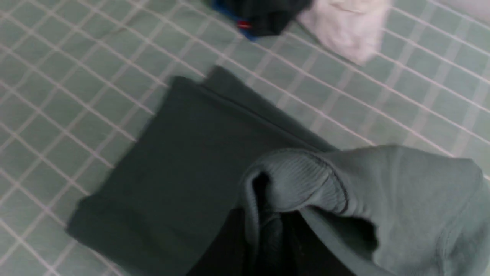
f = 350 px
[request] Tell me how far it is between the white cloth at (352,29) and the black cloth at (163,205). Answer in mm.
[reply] 310 millimeters
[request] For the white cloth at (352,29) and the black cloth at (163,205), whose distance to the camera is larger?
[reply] the white cloth
